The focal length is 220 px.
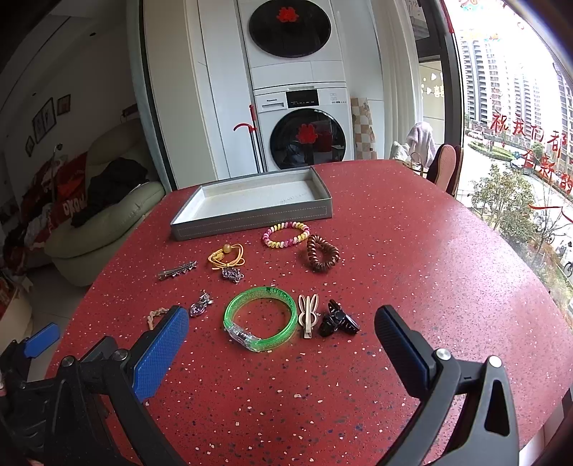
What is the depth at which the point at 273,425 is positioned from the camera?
12.9 centimetres

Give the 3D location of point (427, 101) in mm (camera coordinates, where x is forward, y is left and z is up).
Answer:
(1005, -997, 968)

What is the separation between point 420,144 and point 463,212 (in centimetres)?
67.1

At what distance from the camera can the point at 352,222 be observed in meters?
0.349

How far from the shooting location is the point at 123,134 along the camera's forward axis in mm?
1211

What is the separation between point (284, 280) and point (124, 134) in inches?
69.72

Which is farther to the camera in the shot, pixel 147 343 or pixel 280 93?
pixel 280 93

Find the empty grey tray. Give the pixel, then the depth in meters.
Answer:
(250, 218), 0.364 meters

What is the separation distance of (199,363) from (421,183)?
570 mm

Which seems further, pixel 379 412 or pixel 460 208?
pixel 460 208

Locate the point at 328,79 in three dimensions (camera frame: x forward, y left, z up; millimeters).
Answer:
(1061, -295, 1024)

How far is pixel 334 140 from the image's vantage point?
130.1 centimetres

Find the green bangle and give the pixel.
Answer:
[261, 318]

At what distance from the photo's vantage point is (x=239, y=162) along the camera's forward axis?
4.642ft

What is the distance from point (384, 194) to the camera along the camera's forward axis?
420mm

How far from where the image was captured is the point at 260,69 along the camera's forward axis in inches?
40.21

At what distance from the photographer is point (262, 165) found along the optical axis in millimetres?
1214

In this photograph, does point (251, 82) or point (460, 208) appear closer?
point (460, 208)

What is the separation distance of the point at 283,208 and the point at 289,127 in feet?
3.691
